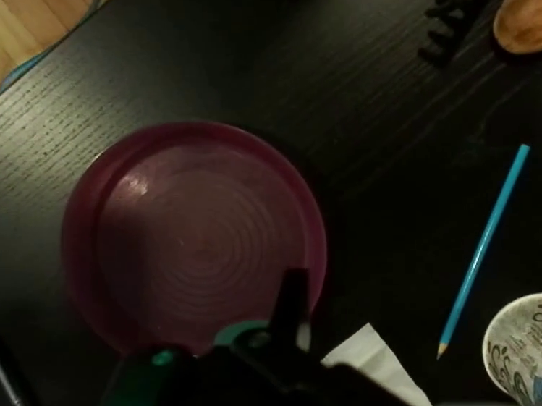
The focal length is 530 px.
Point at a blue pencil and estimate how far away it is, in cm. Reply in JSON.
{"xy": [524, 148], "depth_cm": 38.7}
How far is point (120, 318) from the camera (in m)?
0.398
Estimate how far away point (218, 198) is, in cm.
38.7
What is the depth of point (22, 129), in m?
0.379
